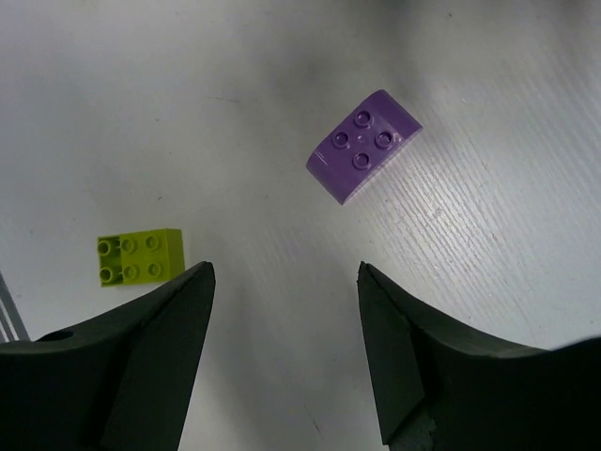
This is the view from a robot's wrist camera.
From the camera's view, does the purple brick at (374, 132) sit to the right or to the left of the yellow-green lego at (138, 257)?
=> right
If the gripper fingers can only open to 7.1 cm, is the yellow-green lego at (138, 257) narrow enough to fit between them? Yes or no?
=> yes
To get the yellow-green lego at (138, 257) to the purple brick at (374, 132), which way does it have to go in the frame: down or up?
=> up
